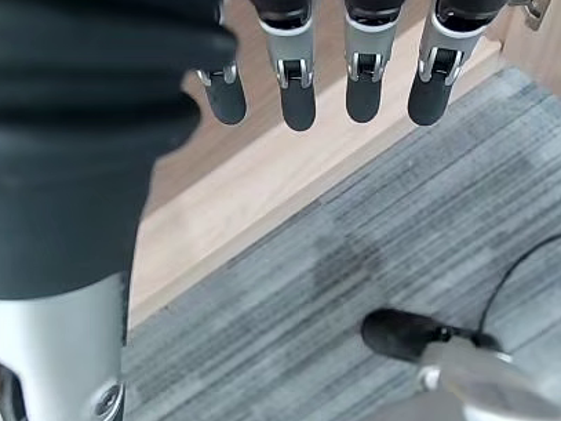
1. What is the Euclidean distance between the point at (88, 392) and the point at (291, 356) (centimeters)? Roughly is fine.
59 centimeters
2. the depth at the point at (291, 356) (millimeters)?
641 millimeters
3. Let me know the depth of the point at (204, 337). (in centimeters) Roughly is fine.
68 centimeters
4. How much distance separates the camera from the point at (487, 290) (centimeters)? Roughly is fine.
61 centimeters
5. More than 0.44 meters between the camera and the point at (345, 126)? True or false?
true
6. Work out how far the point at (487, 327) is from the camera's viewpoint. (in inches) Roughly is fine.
24 inches
